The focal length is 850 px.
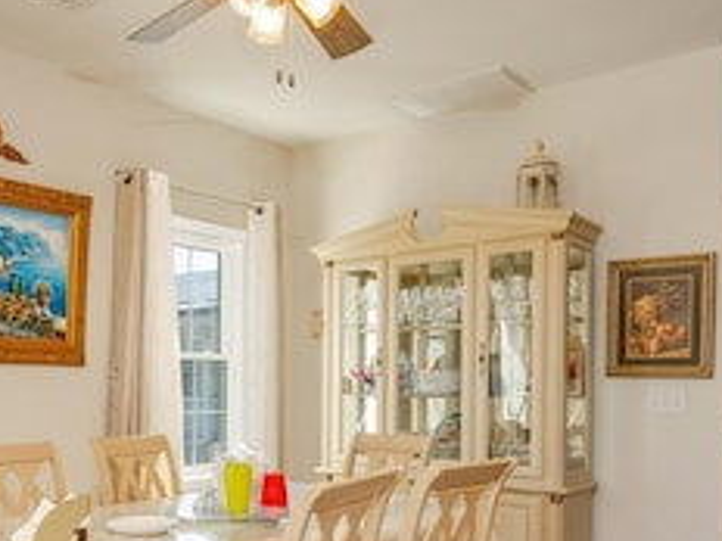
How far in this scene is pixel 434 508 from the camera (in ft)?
8.84

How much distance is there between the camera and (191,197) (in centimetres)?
483

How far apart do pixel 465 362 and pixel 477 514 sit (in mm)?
1669

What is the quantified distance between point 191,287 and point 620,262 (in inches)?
91.1

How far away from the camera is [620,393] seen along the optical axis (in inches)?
176

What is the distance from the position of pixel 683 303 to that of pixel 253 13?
2693 millimetres

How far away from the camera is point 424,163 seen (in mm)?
5187

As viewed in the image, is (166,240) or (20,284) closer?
(20,284)

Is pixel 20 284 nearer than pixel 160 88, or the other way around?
pixel 20 284

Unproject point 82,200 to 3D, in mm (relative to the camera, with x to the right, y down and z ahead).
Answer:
(-1357, -335, 4038)

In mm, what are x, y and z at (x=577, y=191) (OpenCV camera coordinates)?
(1021, -356, 4686)

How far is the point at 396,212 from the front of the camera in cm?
517

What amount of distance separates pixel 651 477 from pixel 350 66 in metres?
2.42

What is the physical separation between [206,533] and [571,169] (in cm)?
297

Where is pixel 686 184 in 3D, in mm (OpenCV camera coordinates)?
(1429, -348, 4411)

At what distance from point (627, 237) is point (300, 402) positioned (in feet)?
6.99

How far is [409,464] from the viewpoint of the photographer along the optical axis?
3544 mm

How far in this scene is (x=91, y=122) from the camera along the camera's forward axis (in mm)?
4204

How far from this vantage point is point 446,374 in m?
4.57

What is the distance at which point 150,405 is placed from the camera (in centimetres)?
422
